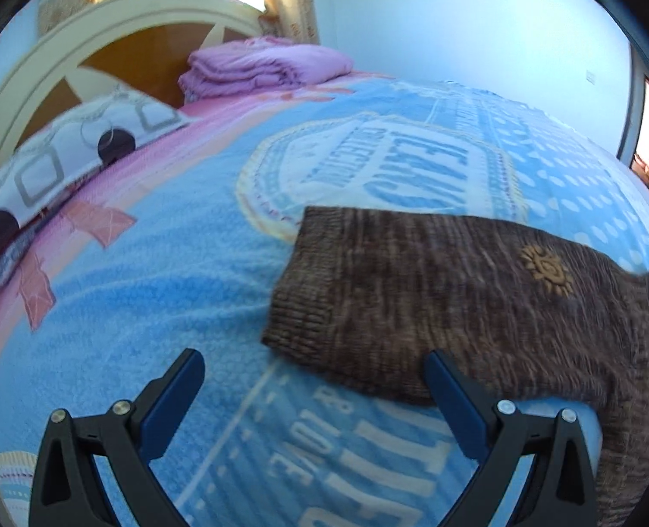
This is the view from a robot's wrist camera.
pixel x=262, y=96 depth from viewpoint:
0.521 m.
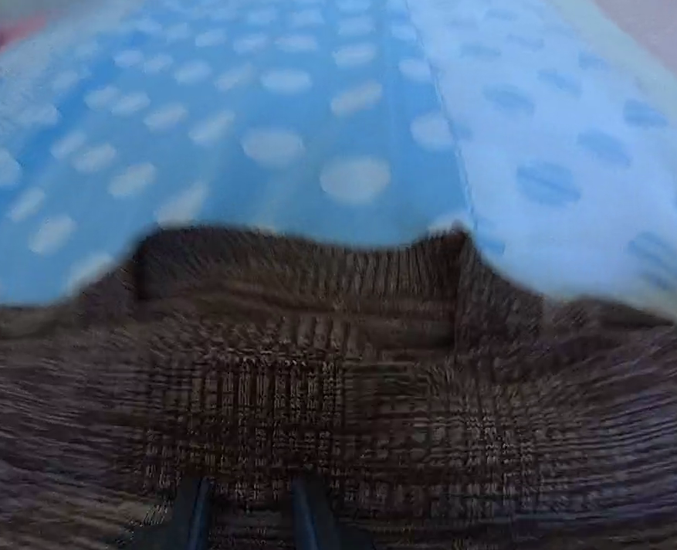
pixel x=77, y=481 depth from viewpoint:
0.116 m.
